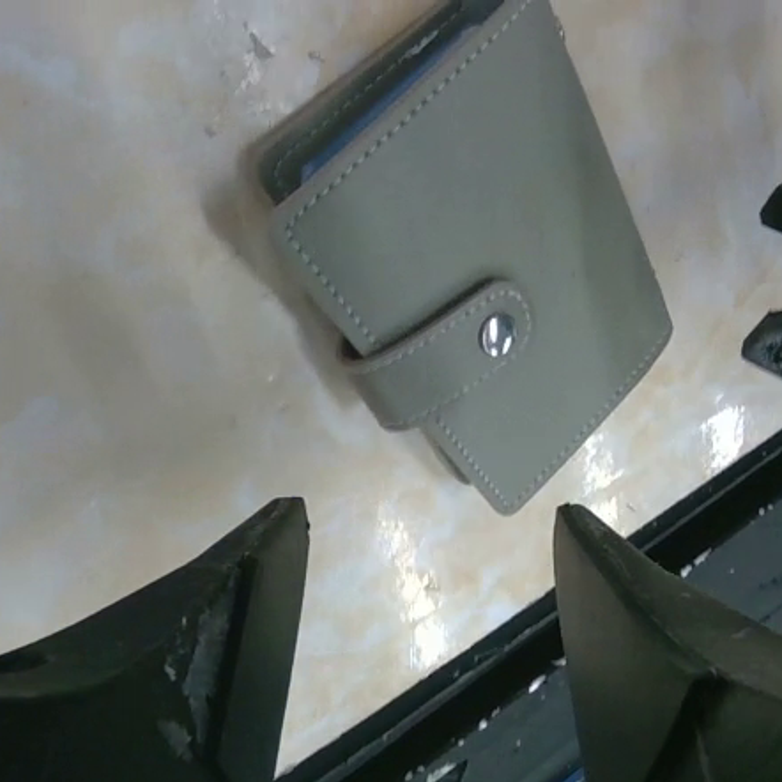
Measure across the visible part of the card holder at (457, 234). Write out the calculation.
True size ≈ 10.8 cm
Edges: (374, 55), (584, 440)
Size in pixels = √((584 − 374)² + (440 − 55)²) = 439 px
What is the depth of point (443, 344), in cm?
16.5
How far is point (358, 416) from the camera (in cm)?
18.5
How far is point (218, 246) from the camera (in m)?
0.151
